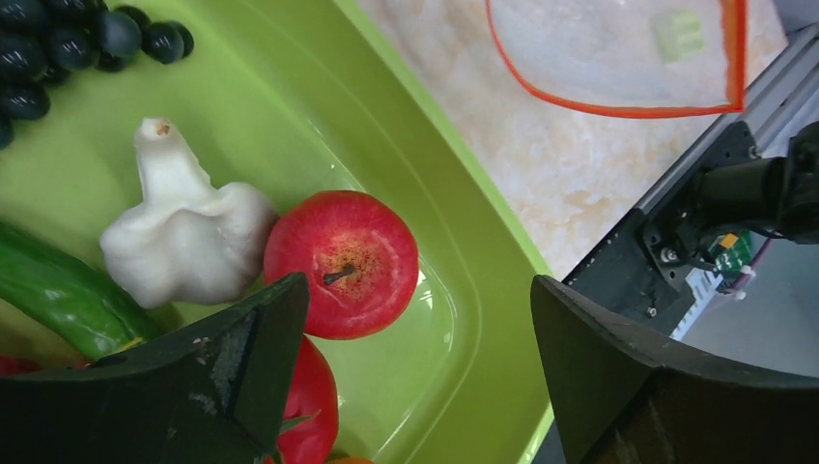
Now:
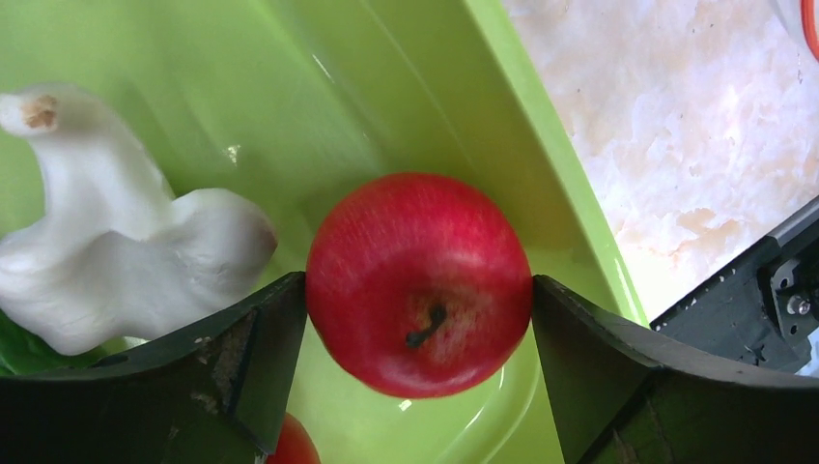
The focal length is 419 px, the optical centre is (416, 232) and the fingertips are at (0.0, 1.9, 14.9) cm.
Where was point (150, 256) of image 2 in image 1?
[205, 226]
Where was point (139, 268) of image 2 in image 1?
[198, 235]
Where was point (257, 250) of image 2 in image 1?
[268, 223]
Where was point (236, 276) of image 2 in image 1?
[255, 244]
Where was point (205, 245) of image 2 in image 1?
[238, 218]
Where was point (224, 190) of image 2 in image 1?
[248, 184]
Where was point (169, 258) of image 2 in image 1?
[215, 230]
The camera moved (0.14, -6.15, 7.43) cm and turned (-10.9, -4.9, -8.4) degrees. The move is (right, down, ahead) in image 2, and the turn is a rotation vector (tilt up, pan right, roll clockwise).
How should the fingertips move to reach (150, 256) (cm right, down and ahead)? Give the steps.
Same point in image 1: (205, 226)
Lens distortion: small
Corrected for the turn = (205, 226) rotated by (10.9, 4.9, 8.4) degrees = (252, 119)
Shift in y = 119 − 256 = -137 px
Pixels from centre = 119 − 232 = -113 px
Depth = (focal length × move down − pixels from centre × move ahead) ÷ shift = (419 × (-6.15) − (-113) × 7.43) ÷ (-137) = (-2576.85 − (-839.59)) ÷ (-137) = -1737.26 ÷ (-137) = 12.7 cm
Right of the camera ≈ -8.2 cm
Down from the camera ≈ 0.8 cm
Offset = (right, down, depth) − fingertips = (-8.2, 0.8, 12.7) − (0.0, 1.9, 14.9) = (-8.2, -1.1, -2.2) cm
Between the fingers? no
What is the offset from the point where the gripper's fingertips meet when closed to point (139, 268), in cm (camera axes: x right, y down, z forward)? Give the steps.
Same point in image 1: (198, 235)
Lens distortion: small
Corrected for the turn = (198, 235) rotated by (10.9, 4.9, 8.4) degrees = (245, 127)
Shift in y = 127 − 268 = -141 px
Pixels from centre = 127 − 232 = -105 px
Depth = (focal length × move down − pixels from centre × move ahead) ÷ shift = (419 × (-6.15) − (-105) × 7.43) ÷ (-141) = (-2576.85 − (-780.15)) ÷ (-141) = -1796.7 ÷ (-141) = 12.7 cm
Right of the camera = (x − centre x) × depth ÷ focal length = (139 − 416) × 12.7 ÷ 419 = -8.4 cm
Down from the camera = (y − centre y) × depth ÷ focal length = (268 − 232) × 12.7 ÷ 419 = 1.1 cm
Offset = (right, down, depth) − fingertips = (-8.4, 1.1, 12.7) − (0.0, 1.9, 14.9) = (-8.4, -0.8, -2.2) cm
Between the fingers? no
